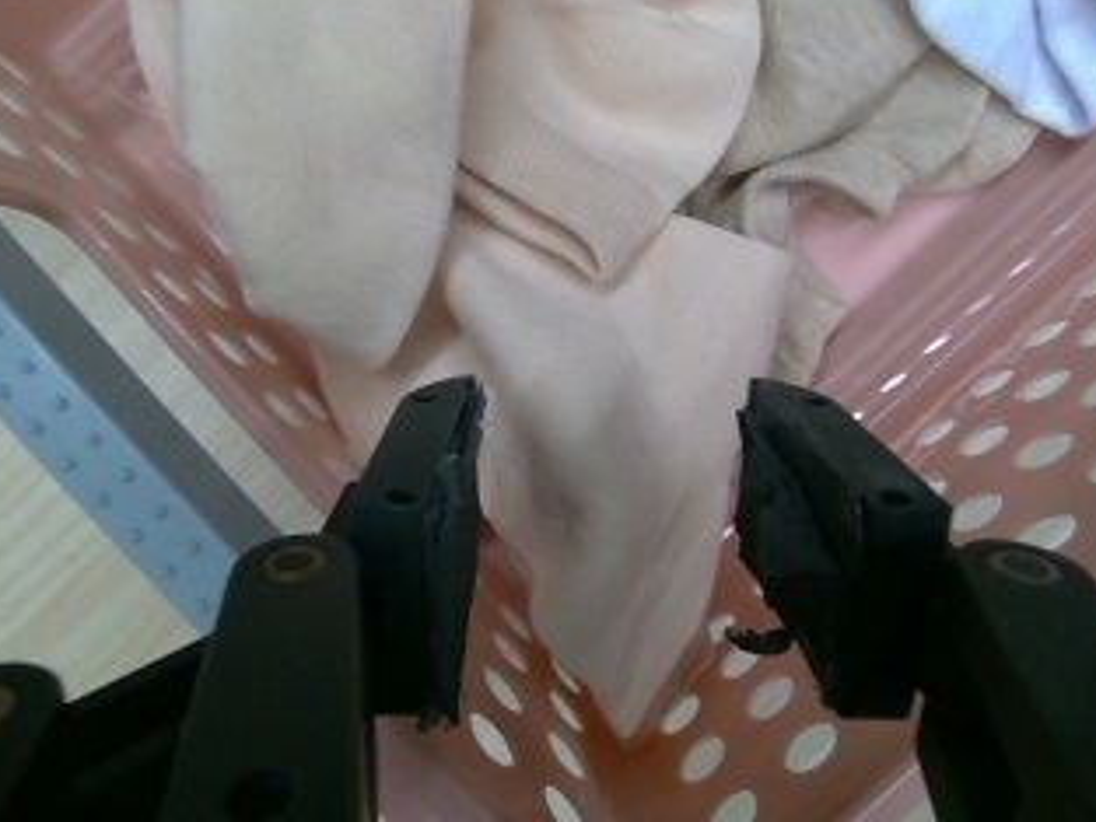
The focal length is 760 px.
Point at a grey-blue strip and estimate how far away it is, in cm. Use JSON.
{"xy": [29, 365], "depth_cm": 9.2}
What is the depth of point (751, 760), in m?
0.115
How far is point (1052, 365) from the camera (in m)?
0.143
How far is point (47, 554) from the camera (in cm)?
17.6
